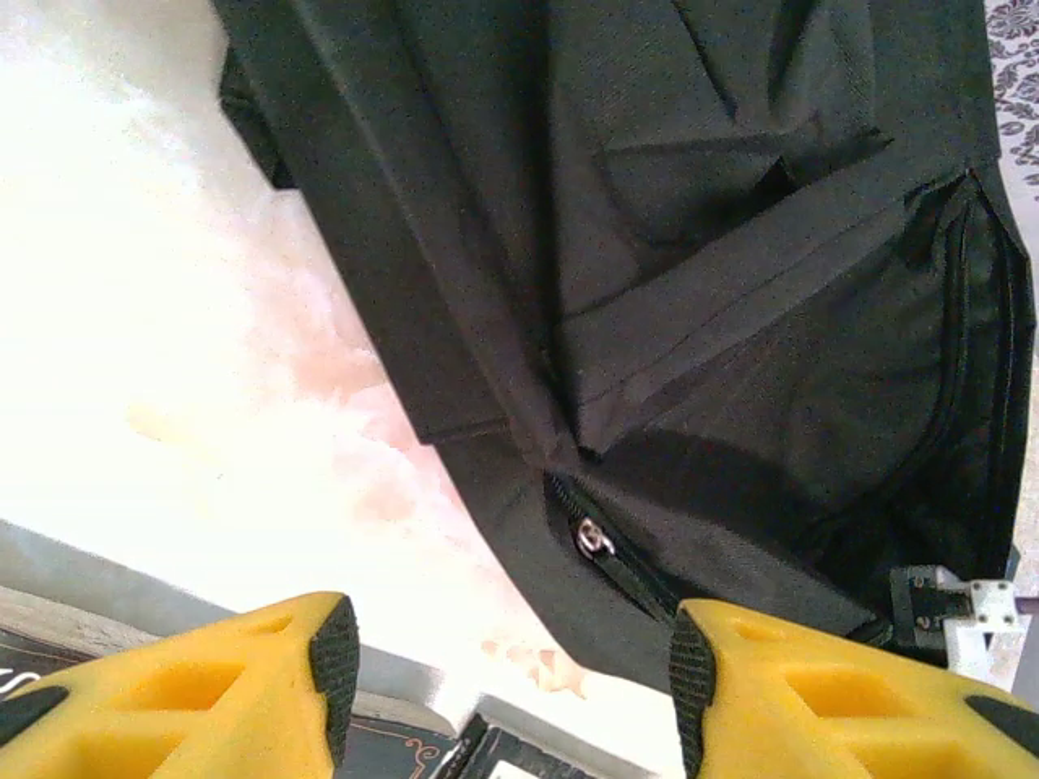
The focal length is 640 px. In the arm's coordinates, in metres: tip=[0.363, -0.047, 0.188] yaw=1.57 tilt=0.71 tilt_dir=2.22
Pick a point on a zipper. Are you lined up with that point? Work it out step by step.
Zipper: at (601, 544)
Where the gripper would land if it went straight down: (246, 465)
Gap right in the image ≈ 0.083 m
Gap up in the image ≈ -0.017 m
Image right, in the arm's axes = (cos(yaw), sin(yaw)) = (cos(1.57), sin(1.57)) = (0.001, 1.000)
Image up, in the arm's axes = (-sin(yaw), cos(yaw)) = (-1.000, 0.001)
Move = gap right × image right + gap up × image up = 0.083 × (0.001, 1.000) + (-0.017) × (-1.000, 0.001) = (0.017, 0.083) m
New position = tip + move = (0.363, -0.047) + (0.017, 0.083) = (0.380, 0.036) m
Distance to move = √(0.017² + 0.083²) = 0.085 m
Lined up (within 0.02 m)? 0.085 ≥ 0.02, so no
